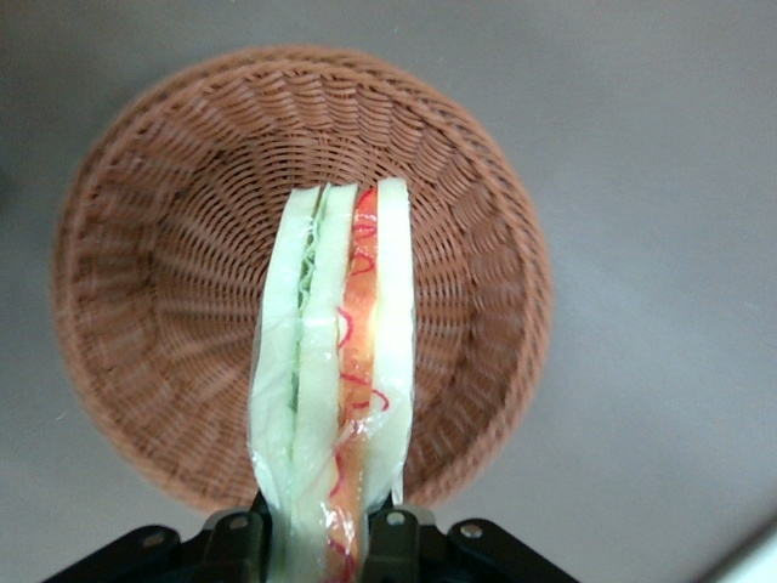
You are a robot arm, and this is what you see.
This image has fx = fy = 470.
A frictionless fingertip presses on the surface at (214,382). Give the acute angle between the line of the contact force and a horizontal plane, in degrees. 86
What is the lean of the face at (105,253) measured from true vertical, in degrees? 27
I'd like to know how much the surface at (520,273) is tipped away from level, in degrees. 61
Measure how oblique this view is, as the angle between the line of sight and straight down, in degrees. 11
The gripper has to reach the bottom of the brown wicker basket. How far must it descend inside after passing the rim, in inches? 2
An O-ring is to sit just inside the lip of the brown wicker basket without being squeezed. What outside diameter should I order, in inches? 10
